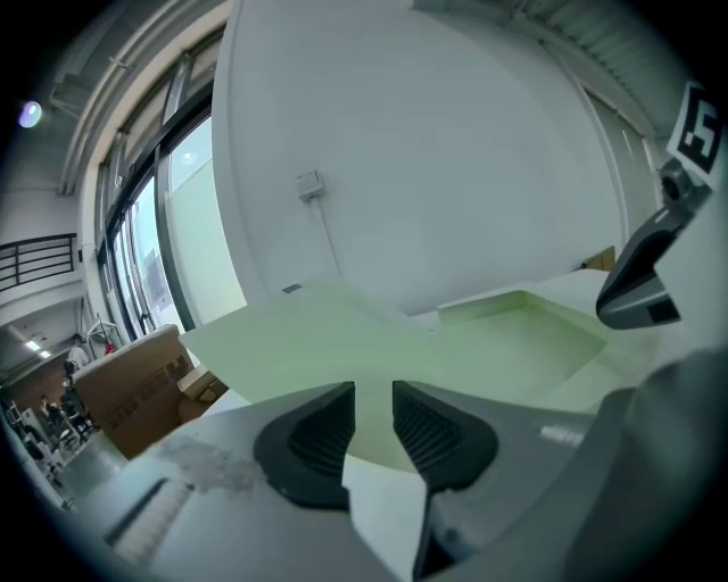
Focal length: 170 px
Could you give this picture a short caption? Gripper view of pale green items by a white wall
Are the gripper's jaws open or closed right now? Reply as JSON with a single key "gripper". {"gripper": "open"}
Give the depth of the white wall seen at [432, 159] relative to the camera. approx. 18.2 inches
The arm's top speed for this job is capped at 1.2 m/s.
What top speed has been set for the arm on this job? The arm's top speed is set to 1.2 m/s.
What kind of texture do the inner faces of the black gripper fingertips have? They have a ridged, grid-like texture.
